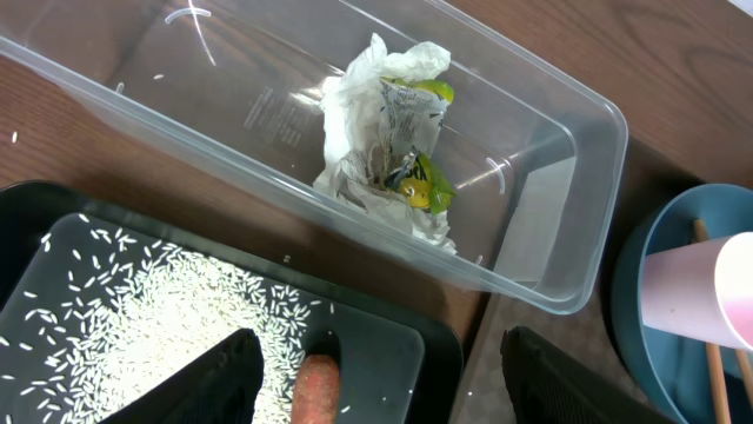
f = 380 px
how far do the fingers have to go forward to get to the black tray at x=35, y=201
4.6 in
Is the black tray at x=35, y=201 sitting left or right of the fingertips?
Left
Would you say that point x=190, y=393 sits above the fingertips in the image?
No
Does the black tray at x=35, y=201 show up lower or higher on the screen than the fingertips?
Higher
